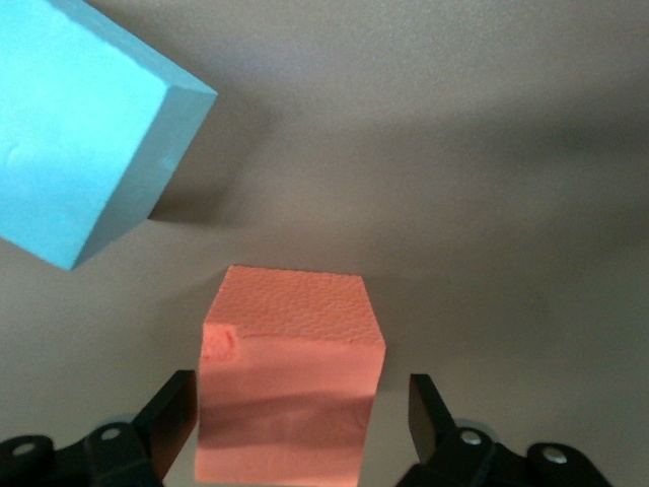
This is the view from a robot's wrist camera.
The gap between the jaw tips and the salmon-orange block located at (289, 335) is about 56 millimetres.
